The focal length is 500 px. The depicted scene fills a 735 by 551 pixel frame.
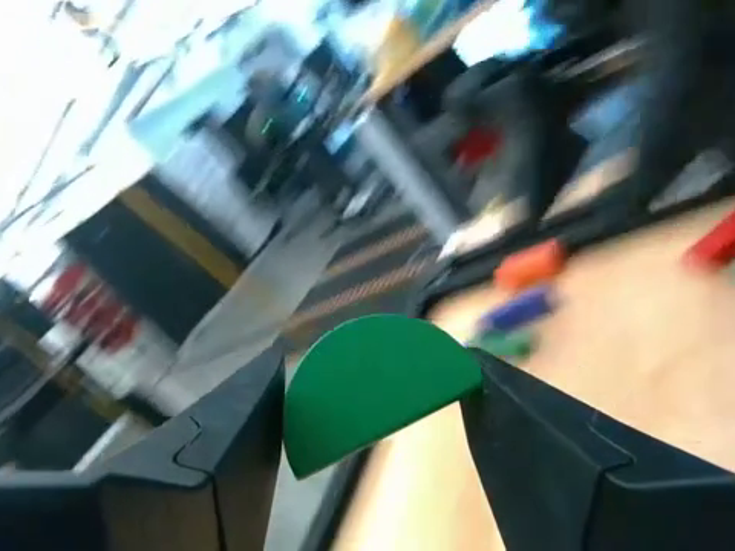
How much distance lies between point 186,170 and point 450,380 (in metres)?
5.496

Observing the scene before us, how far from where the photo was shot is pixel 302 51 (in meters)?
4.507

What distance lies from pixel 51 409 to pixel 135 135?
9.469ft

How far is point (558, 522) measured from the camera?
7.1cm

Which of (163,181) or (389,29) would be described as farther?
(163,181)

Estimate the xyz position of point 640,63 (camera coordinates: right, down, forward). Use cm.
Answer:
(9.6, -7.5, 18.1)

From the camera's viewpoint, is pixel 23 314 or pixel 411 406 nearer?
pixel 411 406

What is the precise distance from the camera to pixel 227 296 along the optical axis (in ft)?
17.885

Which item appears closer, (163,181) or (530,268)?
(530,268)

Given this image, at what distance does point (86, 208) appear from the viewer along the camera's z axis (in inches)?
168.53

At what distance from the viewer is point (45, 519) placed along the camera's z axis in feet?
0.112

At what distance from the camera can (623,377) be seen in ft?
1.241

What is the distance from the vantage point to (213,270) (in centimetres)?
523.9

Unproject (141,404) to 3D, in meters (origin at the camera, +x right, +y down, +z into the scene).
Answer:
(-1.302, 0.744, 2.763)

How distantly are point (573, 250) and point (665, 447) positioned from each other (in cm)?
51.0

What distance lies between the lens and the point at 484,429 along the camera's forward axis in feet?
0.315

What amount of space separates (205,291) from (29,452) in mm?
2925

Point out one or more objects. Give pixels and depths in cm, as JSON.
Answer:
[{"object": "green half-round block", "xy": [378, 371], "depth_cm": 9.6}]
